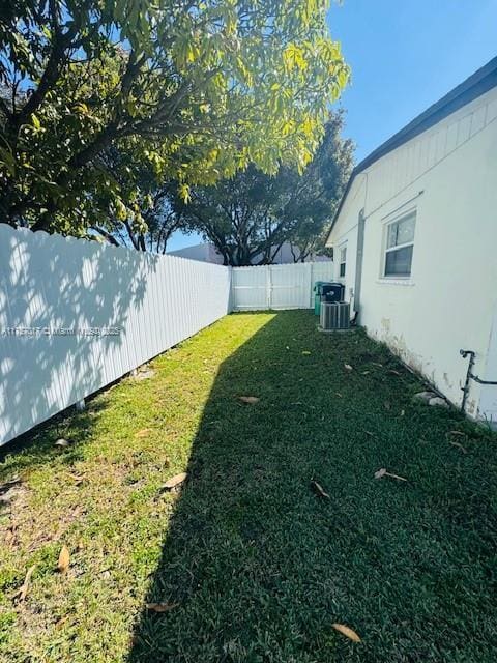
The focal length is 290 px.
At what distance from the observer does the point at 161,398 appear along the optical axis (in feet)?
12.3

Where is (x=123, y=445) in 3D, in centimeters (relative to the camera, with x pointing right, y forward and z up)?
(-118, 276, -108)

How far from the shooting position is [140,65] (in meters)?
3.06

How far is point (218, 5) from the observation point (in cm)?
222

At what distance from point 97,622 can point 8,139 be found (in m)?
4.07

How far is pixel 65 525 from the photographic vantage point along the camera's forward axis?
74.8 inches

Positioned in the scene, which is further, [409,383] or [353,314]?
[353,314]

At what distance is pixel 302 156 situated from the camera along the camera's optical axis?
3488 millimetres

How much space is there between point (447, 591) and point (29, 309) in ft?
11.7

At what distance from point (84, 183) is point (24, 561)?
3906 mm

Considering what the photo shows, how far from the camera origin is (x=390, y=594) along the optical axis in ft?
4.58

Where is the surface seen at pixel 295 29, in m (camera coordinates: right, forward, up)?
(0.40, 2.50, 2.58)

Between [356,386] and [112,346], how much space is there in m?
3.31

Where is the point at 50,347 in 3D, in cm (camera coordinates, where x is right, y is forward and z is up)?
(-200, 296, -16)

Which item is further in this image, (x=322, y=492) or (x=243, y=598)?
(x=322, y=492)

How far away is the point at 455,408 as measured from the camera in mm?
3035

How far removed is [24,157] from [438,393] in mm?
5536

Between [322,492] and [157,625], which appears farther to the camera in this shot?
[322,492]

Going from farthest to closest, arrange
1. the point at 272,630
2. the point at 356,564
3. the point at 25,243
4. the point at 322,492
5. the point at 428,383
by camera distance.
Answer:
the point at 428,383 → the point at 25,243 → the point at 322,492 → the point at 356,564 → the point at 272,630

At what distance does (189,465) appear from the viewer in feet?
7.97

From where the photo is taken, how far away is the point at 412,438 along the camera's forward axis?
2.65 meters

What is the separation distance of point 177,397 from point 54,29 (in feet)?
13.4

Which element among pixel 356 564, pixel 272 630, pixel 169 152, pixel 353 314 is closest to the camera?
pixel 272 630
